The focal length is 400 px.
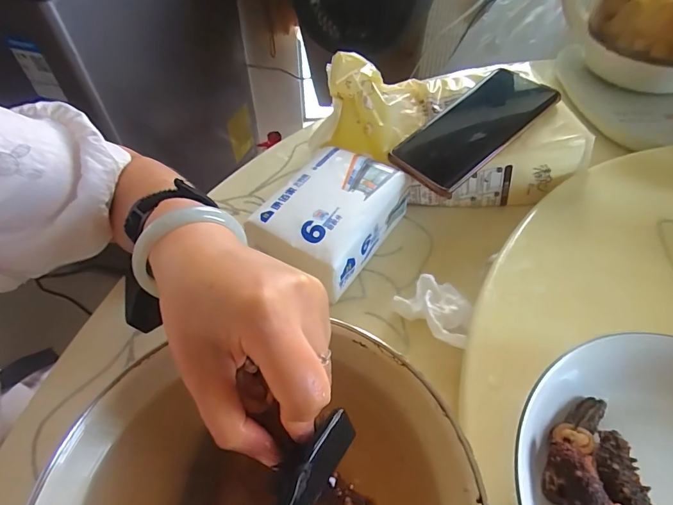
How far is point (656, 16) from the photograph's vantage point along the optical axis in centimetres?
45.1

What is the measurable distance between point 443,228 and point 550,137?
0.130 m

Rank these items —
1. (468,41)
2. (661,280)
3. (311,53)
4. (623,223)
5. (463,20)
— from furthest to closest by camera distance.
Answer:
(311,53), (463,20), (468,41), (623,223), (661,280)

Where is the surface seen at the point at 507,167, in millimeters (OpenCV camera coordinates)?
(159, -79, 372)

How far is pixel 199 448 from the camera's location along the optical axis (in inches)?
9.19

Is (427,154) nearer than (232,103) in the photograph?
Yes

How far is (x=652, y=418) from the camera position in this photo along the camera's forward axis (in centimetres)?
23.1

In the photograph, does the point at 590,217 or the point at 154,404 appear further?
the point at 590,217

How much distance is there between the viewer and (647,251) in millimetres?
332

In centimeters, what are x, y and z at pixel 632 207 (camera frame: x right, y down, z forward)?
(26.6, -4.1, 36.1)

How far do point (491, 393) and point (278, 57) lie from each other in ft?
3.945

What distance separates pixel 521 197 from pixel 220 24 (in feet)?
3.117

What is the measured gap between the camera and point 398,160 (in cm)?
37.1

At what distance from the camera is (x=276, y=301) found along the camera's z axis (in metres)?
0.171

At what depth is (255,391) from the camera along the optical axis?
0.191 metres

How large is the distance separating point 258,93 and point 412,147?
3.041 feet

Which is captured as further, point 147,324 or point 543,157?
point 543,157

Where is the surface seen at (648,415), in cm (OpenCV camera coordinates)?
(18.0, 9.4, 23.1)

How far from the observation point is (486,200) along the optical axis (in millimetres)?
406

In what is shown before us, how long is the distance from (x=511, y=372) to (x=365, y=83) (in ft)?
0.957

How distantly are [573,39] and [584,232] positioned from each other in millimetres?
376

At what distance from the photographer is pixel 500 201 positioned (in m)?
0.408

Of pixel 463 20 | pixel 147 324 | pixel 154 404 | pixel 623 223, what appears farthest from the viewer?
pixel 463 20
